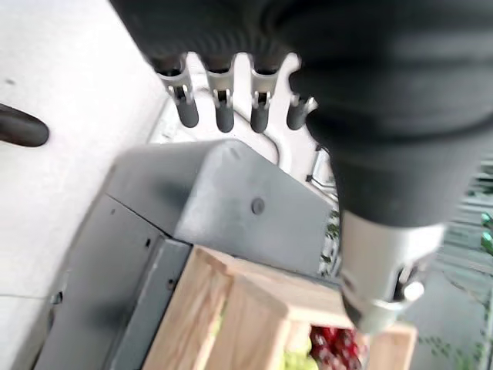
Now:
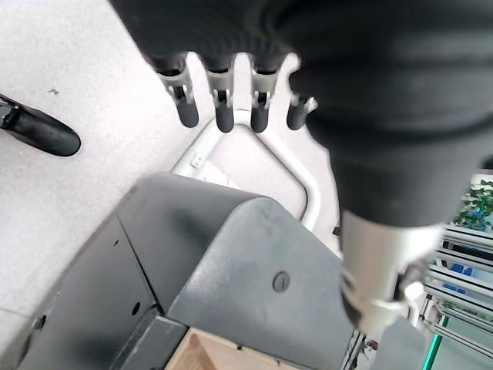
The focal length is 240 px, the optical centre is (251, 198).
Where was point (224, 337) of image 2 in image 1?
[220, 250]
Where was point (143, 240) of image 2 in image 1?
[137, 199]
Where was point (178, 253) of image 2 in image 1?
[171, 196]
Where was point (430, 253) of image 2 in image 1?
on the gripper
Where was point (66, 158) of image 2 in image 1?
[39, 147]
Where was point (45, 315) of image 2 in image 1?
[60, 291]
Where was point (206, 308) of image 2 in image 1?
[202, 230]
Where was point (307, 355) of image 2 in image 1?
[289, 263]
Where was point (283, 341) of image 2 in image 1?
[267, 252]
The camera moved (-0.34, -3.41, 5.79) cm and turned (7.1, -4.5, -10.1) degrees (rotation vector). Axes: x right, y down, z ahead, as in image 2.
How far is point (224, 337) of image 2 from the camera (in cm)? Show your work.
Match in image 1: (220, 250)
Lens distortion: small
With the camera's turn undone = (220, 250) rotated by (-7.1, 4.5, 10.1) degrees = (227, 277)
Parallax in y = 277 - 337 = -60 px
Pixels from centre = 277 - 198 = 79 px
Depth = (focal length × move down - pixels from centre × move ahead) / parallax = (240 × (-3.41) - 79 × 5.79) / (-60) = (-818.4 - 457.41) / (-60) = -1275.81 / (-60) = 21.3 cm
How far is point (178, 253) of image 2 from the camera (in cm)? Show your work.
Match in image 1: (171, 196)
Lens distortion: small
With the camera's turn undone = (171, 196) rotated by (-7.1, 4.5, 10.1) degrees = (190, 213)
Parallax in y = 213 - 253 = -40 px
Pixels from centre = 213 - 198 = 15 px
Depth = (focal length × move down - pixels from centre × move ahead) / parallax = (240 × (-3.41) - 15 × 5.79) / (-40) = (-818.4 - 86.85) / (-40) = -905.25 / (-40) = 22.6 cm
